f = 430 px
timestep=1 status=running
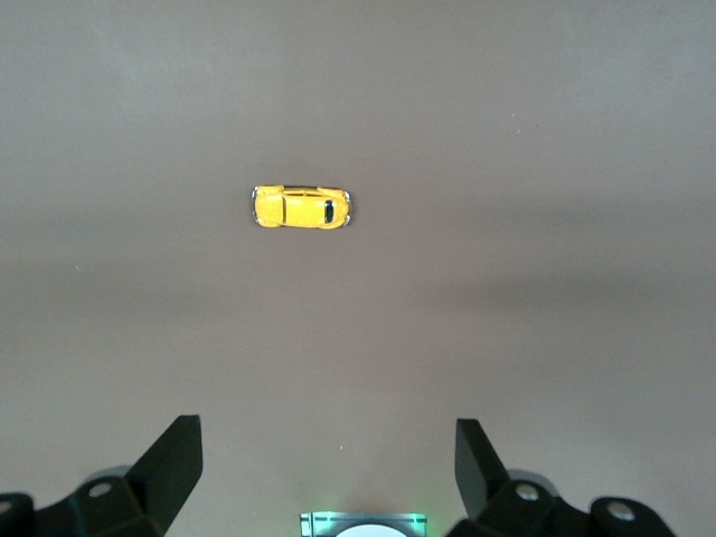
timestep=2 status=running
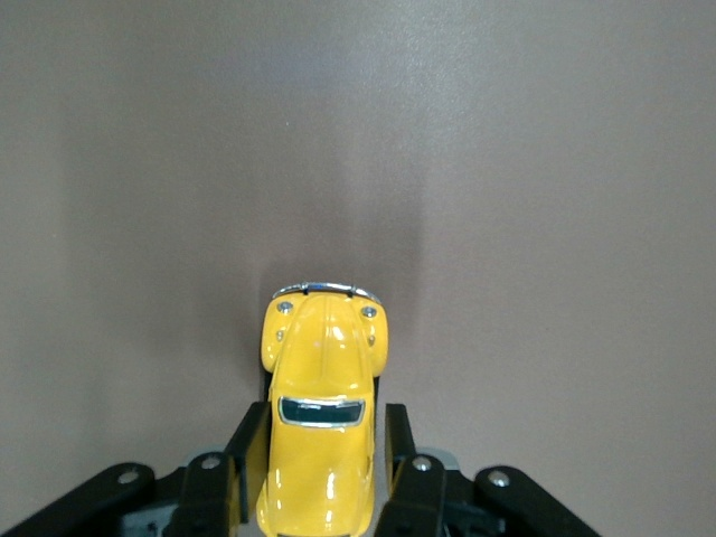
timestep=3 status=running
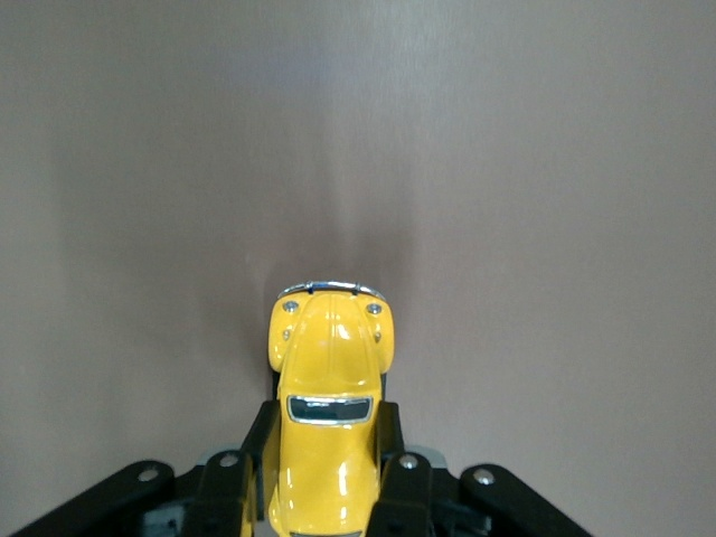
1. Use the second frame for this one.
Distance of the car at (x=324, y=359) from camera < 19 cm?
Yes.
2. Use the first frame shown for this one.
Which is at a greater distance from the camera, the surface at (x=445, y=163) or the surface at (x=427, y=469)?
surface at (x=427, y=469)
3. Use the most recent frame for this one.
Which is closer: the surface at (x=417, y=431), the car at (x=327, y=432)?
car at (x=327, y=432)
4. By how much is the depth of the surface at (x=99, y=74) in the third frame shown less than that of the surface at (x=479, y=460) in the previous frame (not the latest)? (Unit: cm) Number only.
2.7
